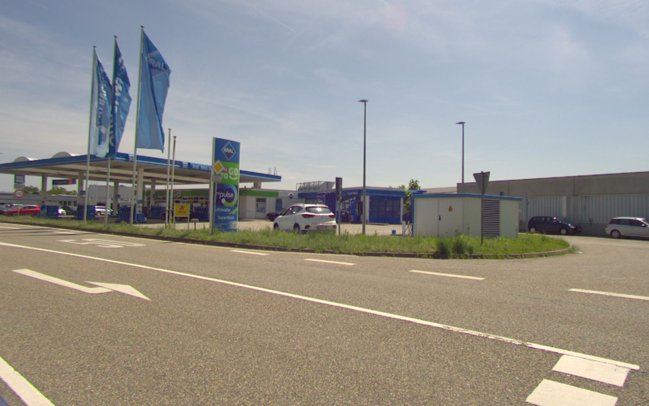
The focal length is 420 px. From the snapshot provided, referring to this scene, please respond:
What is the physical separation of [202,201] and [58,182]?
16.7m

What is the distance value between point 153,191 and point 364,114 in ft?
134

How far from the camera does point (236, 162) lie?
17.2 m

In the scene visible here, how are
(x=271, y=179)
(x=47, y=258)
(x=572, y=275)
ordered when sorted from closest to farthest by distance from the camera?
1. (x=572, y=275)
2. (x=47, y=258)
3. (x=271, y=179)

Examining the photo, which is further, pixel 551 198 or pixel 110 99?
pixel 551 198

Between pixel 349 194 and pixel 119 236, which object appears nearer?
pixel 119 236

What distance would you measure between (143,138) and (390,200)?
3043 centimetres

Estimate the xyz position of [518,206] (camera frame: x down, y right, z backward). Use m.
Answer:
(0.16, 8.45, -18.33)

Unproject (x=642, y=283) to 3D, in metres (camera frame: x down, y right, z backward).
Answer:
(1.47, 5.97, -7.94)

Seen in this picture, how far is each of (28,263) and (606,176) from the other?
3630 cm

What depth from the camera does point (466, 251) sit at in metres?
12.6

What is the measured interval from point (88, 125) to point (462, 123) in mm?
20890

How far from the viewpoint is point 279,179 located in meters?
51.1

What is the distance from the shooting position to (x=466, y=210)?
16.4 metres

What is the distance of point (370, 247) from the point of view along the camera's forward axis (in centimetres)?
1263

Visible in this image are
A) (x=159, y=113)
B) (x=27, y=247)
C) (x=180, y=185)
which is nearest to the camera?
(x=27, y=247)

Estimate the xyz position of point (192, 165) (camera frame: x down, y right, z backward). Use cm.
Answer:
(-344, -1252, -3994)

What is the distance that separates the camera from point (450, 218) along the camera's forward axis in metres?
17.0

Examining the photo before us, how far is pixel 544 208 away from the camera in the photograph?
3647 cm

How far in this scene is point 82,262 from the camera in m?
10.2

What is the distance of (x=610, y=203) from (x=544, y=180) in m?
5.43

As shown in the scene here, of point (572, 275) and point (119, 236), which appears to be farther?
point (119, 236)

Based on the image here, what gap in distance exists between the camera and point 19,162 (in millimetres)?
42897
